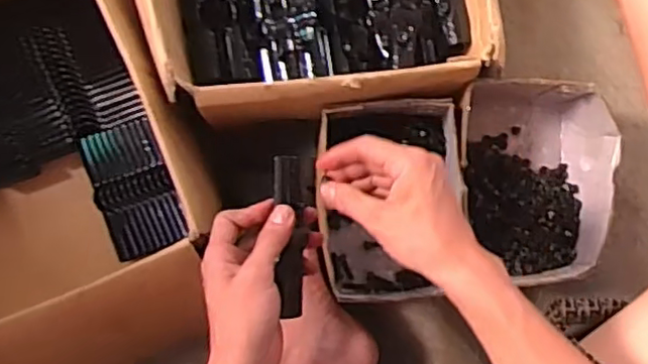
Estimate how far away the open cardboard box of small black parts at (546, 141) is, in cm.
70.6
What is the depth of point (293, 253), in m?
0.514
